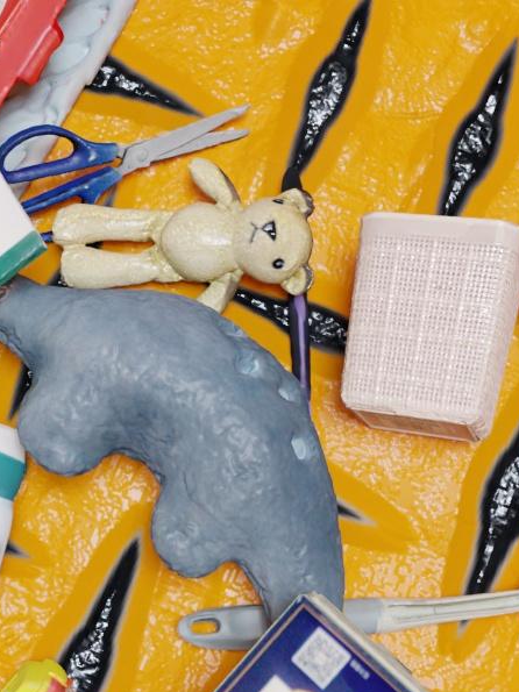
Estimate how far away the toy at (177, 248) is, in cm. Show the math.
Endpoints: (57, 211), (311, 253)
Physical size ≈ 15.3 cm
Size in the image = sqrt((311 - 57)^2 + (253 - 211)^2) = 257 px
Focal length ≈ 1070 px
Distance from the camera = focal length * physical size / size in the image = 1070 * 15.3 / 257 = 63.7 cm
